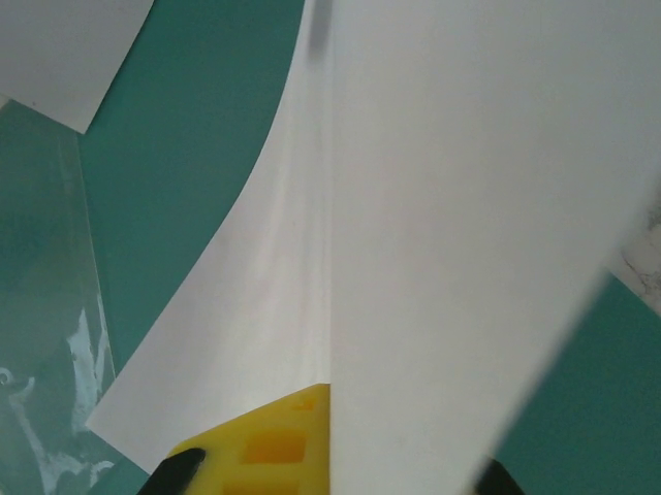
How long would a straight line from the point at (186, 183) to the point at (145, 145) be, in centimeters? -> 3.2 centimeters
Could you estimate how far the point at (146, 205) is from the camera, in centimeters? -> 22.3 centimeters
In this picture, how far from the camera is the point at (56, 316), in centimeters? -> 22.1 centimeters
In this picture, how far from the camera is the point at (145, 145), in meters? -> 0.225 meters
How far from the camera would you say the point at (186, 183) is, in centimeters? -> 22.3 centimeters
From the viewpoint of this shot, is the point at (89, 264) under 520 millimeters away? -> Yes
